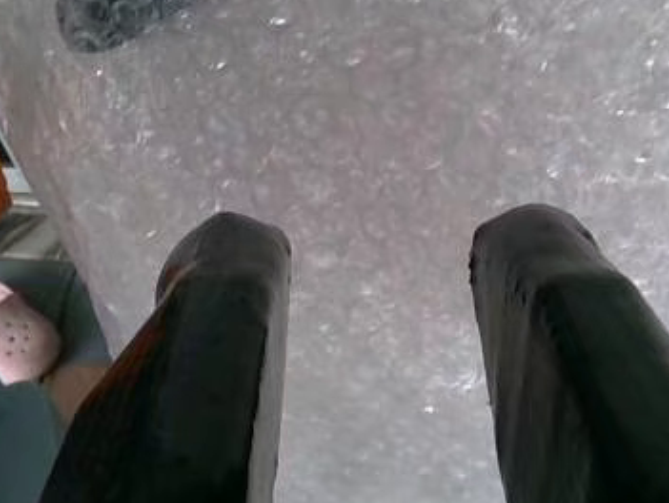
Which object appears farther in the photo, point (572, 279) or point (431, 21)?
point (431, 21)

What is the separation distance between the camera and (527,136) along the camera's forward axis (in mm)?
167

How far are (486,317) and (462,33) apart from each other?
76 millimetres

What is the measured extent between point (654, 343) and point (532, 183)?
0.11 meters

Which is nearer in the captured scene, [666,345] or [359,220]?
[666,345]

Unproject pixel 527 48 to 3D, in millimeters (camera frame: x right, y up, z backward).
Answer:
(39, 41, -155)

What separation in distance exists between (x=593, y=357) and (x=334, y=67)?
0.384ft

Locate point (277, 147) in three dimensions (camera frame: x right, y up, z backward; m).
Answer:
(-0.014, 0.026, -0.188)

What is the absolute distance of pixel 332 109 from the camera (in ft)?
0.58

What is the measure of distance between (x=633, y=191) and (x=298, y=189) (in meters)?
0.08

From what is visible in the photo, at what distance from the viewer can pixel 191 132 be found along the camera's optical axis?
193 mm

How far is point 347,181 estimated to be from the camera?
18.8 cm

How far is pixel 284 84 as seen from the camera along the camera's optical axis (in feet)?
0.58

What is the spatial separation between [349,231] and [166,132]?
0.05 m

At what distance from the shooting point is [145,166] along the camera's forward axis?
20.5 centimetres

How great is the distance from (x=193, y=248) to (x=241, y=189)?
0.363 ft

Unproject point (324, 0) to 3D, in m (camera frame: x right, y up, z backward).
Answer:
(-0.002, 0.053, -0.161)

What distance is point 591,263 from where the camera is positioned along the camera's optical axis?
0.08 meters

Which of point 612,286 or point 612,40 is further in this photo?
point 612,40

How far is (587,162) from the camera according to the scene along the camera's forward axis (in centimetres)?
16.6

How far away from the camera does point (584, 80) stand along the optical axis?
0.510 feet
